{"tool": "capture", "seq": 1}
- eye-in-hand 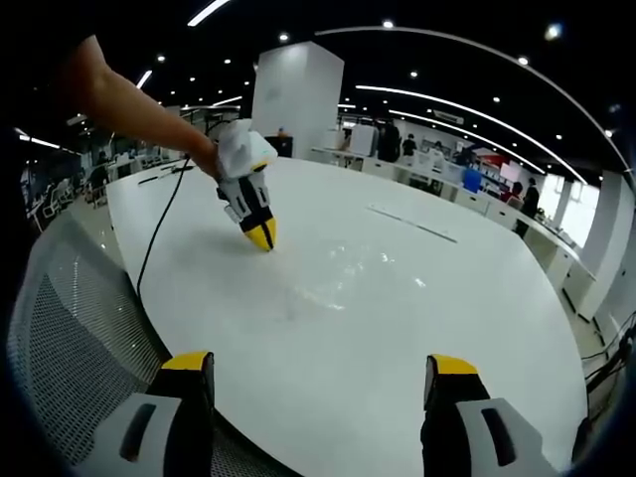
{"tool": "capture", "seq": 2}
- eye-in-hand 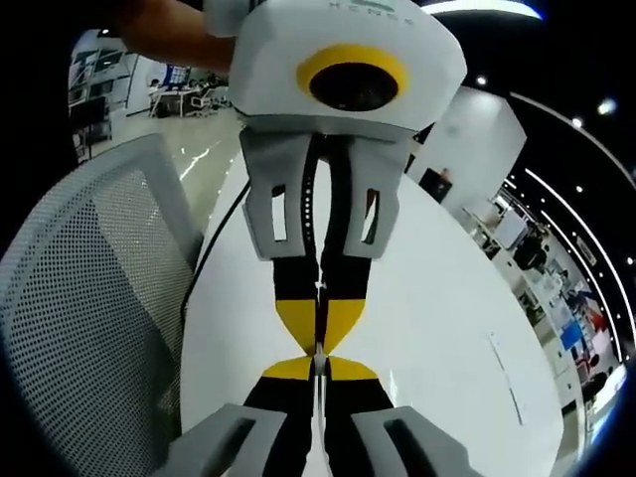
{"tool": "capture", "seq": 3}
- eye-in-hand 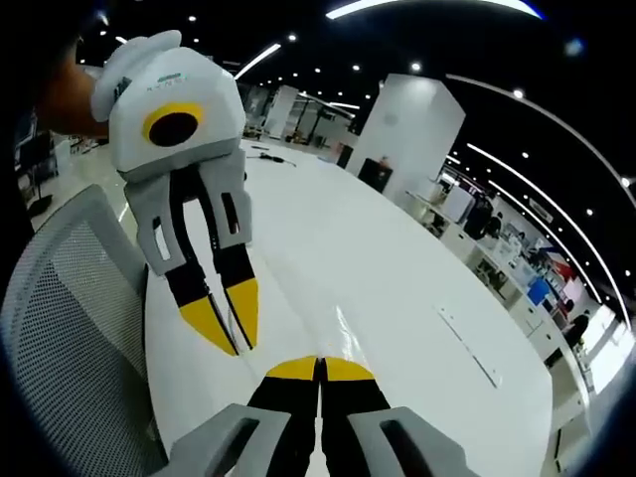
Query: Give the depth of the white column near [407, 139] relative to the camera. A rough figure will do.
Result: 2211 millimetres
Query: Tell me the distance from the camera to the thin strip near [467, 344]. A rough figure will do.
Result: 393 millimetres
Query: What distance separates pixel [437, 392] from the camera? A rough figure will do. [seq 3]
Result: 261 millimetres
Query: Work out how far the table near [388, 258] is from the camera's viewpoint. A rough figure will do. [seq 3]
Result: 587 millimetres
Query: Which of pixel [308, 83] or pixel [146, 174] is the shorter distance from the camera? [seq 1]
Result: pixel [146, 174]
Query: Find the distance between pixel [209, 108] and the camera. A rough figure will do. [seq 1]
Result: 4080 millimetres
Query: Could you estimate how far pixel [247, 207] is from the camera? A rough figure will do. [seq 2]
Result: 107 millimetres
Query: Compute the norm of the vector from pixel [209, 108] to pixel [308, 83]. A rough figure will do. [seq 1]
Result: 3770 millimetres
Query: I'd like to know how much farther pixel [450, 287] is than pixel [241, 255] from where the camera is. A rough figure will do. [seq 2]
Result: 166 millimetres
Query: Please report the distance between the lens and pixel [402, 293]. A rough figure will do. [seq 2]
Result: 355 millimetres
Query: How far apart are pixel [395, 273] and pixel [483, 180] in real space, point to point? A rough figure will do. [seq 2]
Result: 2514 millimetres
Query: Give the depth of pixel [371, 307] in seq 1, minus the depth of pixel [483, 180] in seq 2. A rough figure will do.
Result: -1564 millimetres
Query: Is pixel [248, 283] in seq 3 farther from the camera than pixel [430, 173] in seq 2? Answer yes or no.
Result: no
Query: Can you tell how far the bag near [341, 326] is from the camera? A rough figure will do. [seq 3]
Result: 323 millimetres
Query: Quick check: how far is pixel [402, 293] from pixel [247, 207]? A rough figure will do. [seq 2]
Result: 327 millimetres
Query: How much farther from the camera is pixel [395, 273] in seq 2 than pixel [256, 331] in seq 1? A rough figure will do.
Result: 176 millimetres
